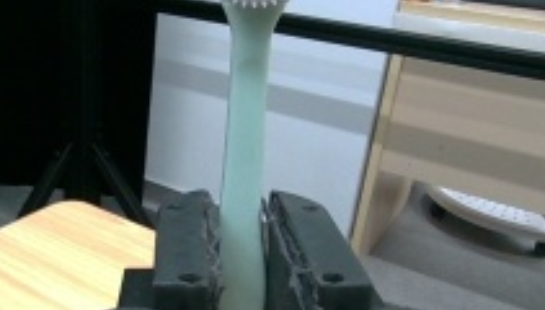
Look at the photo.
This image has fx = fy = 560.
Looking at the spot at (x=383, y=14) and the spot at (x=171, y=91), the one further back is the spot at (x=171, y=91).
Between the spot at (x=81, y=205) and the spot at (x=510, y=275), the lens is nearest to the spot at (x=81, y=205).
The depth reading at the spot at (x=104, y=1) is 1.43 metres.
